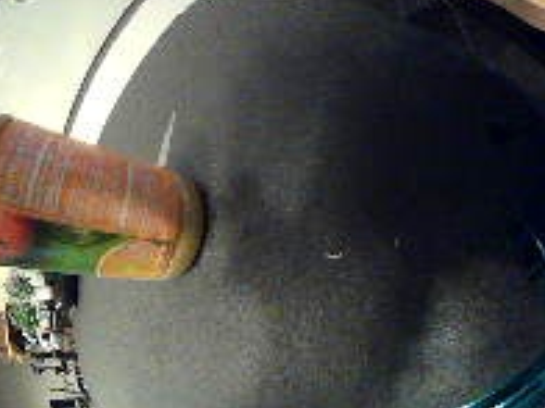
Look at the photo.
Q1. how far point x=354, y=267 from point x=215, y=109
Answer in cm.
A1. around 14.5 centimeters

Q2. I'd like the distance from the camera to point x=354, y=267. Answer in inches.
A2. around 2.9 inches

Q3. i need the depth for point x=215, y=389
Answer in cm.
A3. around 9.3 centimeters

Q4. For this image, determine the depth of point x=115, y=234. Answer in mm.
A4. around 76 millimeters

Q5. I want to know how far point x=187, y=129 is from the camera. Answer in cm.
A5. around 16.7 centimeters

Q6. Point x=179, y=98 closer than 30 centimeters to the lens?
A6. yep

